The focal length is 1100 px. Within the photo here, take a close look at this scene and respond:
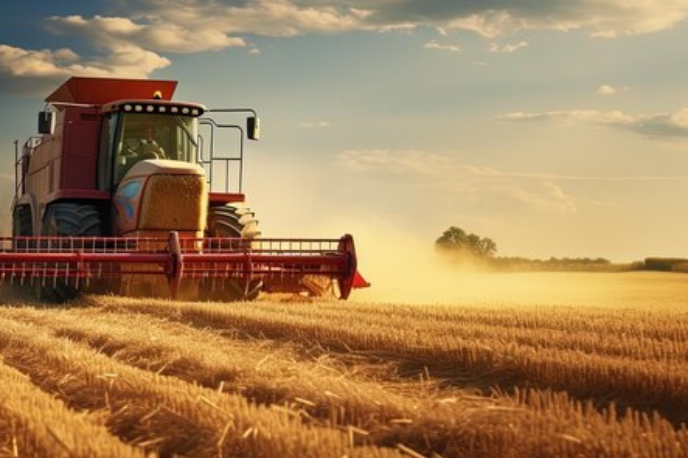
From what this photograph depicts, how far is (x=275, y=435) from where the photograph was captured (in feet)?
17.2

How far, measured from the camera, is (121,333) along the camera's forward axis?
417 inches

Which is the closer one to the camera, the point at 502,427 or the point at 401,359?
the point at 502,427

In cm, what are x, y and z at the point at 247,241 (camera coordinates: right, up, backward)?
(-148, -19, -1689)

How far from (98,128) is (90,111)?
1.01ft

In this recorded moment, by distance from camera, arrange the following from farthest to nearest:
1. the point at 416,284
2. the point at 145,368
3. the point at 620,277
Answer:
the point at 620,277 → the point at 416,284 → the point at 145,368

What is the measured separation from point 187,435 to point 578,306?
10909 mm

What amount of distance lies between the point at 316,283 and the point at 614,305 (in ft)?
16.2

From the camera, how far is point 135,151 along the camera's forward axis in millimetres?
17574

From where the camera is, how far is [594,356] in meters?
8.53

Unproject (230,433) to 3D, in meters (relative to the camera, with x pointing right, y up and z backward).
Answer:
(-0.56, -1.02, -5.46)

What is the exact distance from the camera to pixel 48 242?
54.4ft

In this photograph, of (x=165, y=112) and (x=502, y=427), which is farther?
(x=165, y=112)

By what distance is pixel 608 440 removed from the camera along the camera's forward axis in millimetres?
5279

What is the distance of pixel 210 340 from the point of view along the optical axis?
10468 mm

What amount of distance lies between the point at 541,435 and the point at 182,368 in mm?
3488

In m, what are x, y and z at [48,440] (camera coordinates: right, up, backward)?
(-1.39, -1.00, -5.15)

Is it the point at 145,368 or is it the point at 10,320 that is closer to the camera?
the point at 145,368

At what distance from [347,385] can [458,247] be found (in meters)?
38.4

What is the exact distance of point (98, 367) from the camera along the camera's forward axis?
7.80 meters

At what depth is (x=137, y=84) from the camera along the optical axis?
18.9 metres

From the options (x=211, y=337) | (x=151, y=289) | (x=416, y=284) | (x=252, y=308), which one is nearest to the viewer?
(x=211, y=337)

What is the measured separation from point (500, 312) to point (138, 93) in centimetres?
850
